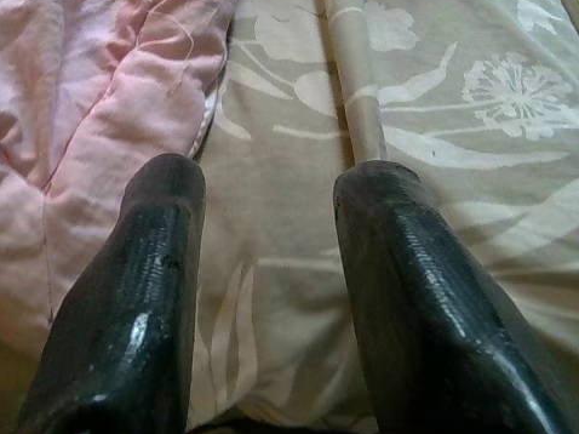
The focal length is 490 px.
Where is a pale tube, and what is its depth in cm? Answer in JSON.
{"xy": [343, 12], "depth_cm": 26.8}
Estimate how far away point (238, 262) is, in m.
0.220
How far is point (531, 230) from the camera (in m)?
0.234
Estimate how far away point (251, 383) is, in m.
0.220
